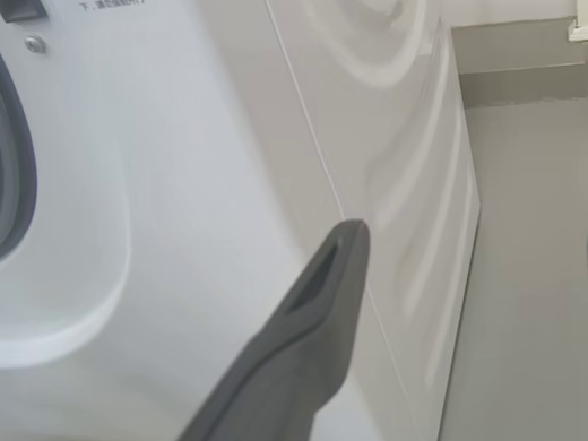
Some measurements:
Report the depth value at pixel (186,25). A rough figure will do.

Close to 9 inches.

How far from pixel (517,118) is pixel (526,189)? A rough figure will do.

Roughly 9 inches.

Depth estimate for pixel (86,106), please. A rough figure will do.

Looks like 12 inches.

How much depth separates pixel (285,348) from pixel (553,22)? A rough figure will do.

39 inches, approximately.

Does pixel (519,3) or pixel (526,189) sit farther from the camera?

Pixel (519,3) is the farther one.

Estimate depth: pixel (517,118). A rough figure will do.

About 38 inches from the camera.

